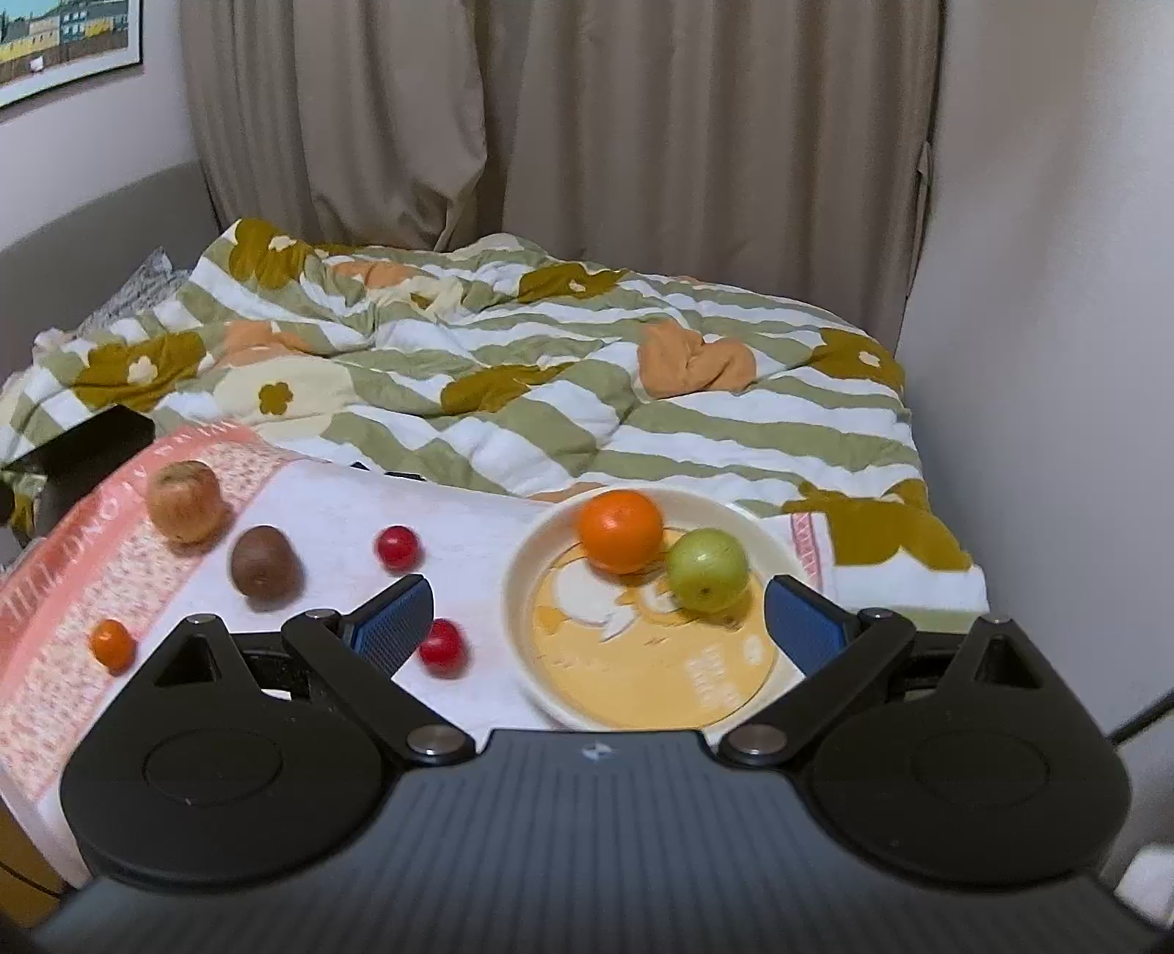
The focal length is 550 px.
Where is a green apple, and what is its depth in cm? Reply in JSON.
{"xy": [709, 571], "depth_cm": 32.2}
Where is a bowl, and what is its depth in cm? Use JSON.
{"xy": [529, 580], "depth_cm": 35.0}
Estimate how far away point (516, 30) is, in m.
1.06
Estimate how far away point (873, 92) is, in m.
0.97
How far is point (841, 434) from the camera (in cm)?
79.1
